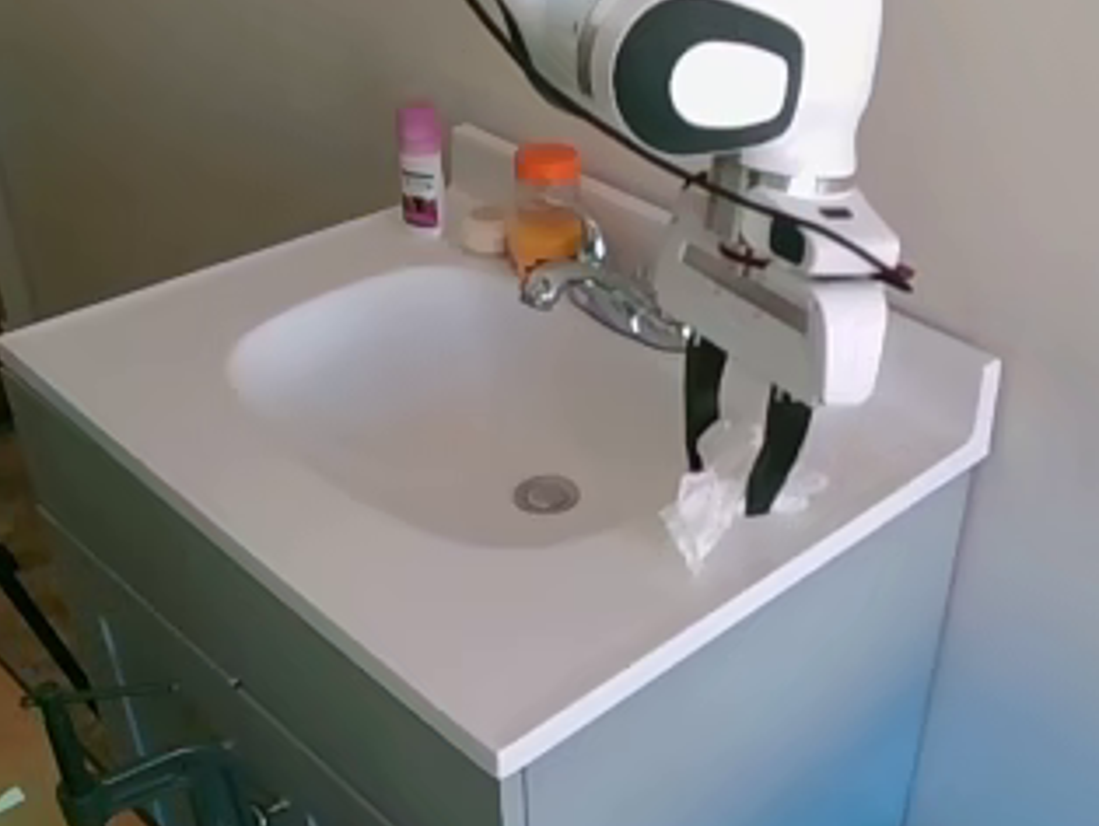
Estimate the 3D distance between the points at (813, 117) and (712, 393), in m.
0.21
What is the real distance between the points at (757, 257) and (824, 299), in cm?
6.9
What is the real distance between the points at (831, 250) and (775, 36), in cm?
11.8
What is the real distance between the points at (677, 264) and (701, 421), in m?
0.11
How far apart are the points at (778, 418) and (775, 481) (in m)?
0.05
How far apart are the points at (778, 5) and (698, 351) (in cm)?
24.4
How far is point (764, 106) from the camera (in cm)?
73.5
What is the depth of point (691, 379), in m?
0.92
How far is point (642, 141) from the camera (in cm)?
73.6
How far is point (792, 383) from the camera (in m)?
0.81
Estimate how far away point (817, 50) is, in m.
0.75
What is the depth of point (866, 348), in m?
0.79
